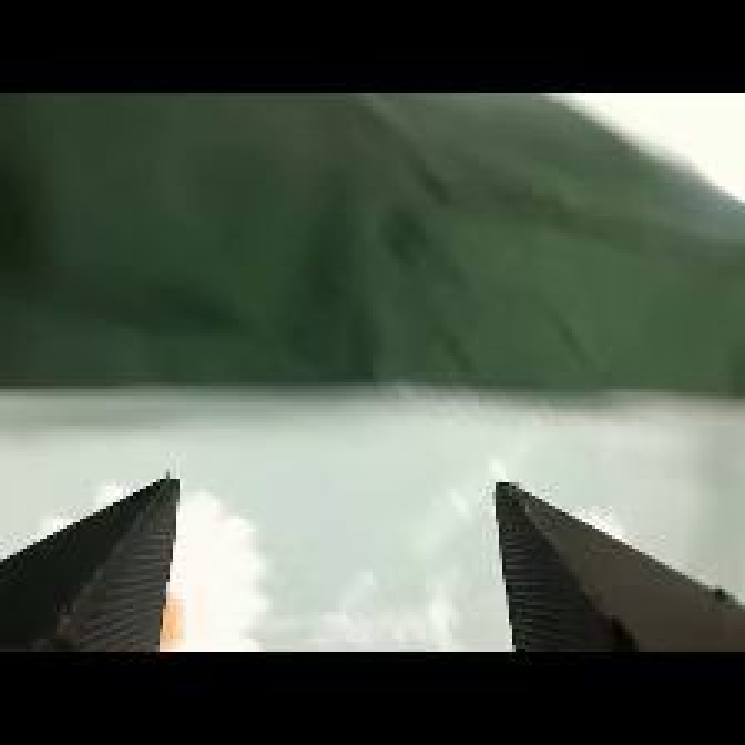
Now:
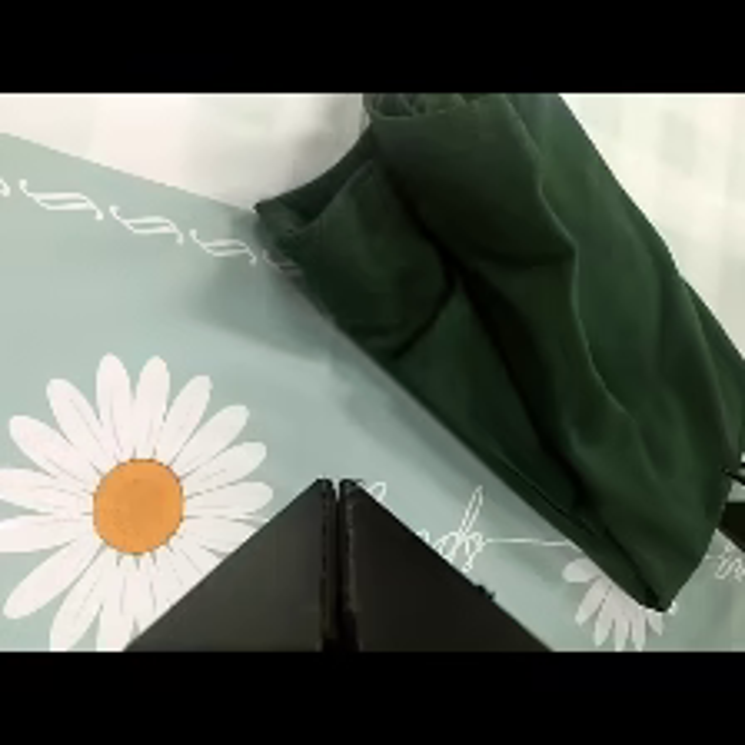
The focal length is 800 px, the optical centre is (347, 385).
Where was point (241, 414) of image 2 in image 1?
[251, 533]
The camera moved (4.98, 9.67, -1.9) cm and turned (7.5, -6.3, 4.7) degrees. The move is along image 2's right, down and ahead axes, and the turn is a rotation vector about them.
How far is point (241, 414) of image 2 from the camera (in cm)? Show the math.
Match in image 1: (251, 533)
Lens distortion: small
With the camera's turn undone = (251, 533) rotated by (-7.5, 6.3, -4.7) degrees = (355, 647)
Disparity in y = 647 − 414 = 233 px
Pixels from centre = 647 − 385 = 262 px
Depth = (focal length × move down − pixels from centre × move ahead) ÷ disparity = (800 × 9.67 − 262 × (-1.9)) ÷ 233 = (7736 − (-497.8)) ÷ 233 = 8233.8 ÷ 233 = 35.3 cm
